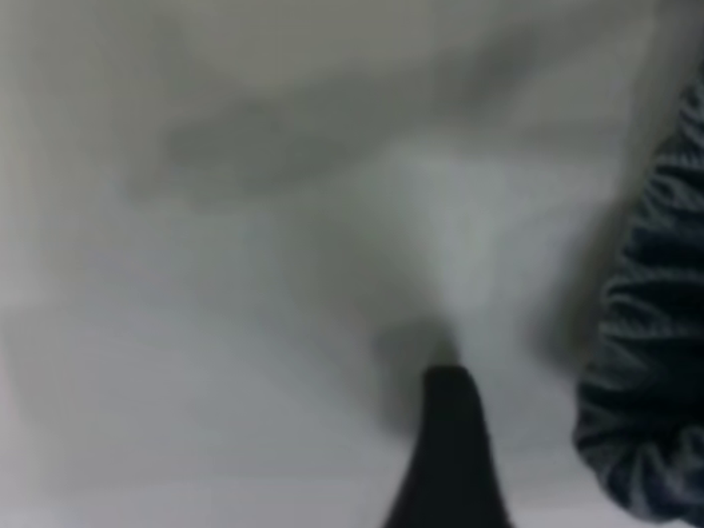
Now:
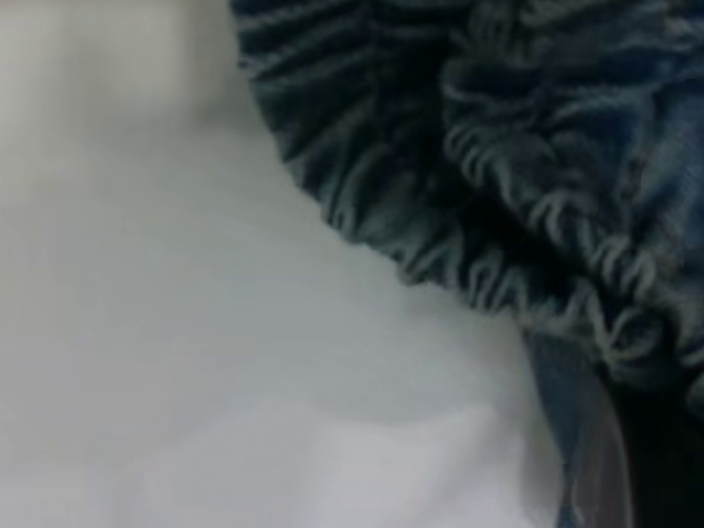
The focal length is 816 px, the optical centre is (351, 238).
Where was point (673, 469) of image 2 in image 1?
on the gripper
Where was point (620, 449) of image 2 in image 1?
on the gripper
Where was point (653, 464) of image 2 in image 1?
on the gripper
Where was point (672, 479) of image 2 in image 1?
on the gripper
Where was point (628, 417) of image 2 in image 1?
on the gripper
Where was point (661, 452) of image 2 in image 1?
on the gripper
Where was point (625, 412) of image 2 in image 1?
on the gripper
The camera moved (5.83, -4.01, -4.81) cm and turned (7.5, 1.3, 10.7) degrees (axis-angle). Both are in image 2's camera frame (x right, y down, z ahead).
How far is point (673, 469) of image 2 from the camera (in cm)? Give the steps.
In image 1: it moves with the camera, so can't triangulate
Estimated depth: about 9.6 cm
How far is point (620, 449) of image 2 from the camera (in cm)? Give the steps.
In image 1: it moves with the camera, so can't triangulate
Estimated depth: about 10.3 cm
